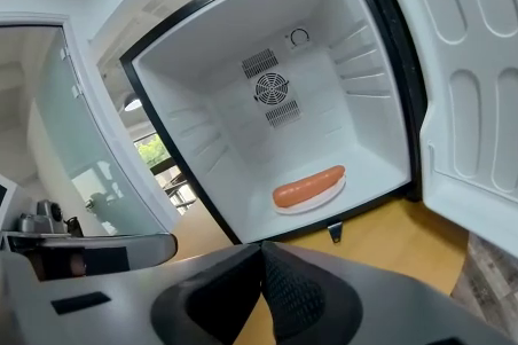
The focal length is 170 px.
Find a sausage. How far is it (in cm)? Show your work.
Position in the image: (307, 188)
Edges: (274, 200), (343, 174)
Apparent size = sqrt((343 - 274)^2 + (200 - 174)^2) = 74 px
Actual size ≈ 16.3 cm
Distance = focal length * actual size / apparent size = 170 * 16.3 / 74 = 37.4 cm
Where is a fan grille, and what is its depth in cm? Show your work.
Position in the image: (272, 87)
Edges: (271, 72), (271, 104)
Apparent size = 104 - 72 = 32 px
Actual size ≈ 8.4 cm
Distance = focal length * actual size / apparent size = 170 * 8.4 / 32 = 44.6 cm
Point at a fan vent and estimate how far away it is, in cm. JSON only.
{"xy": [254, 65], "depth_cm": 41.3}
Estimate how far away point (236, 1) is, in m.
0.208
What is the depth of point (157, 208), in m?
1.191
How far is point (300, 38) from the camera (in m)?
0.382
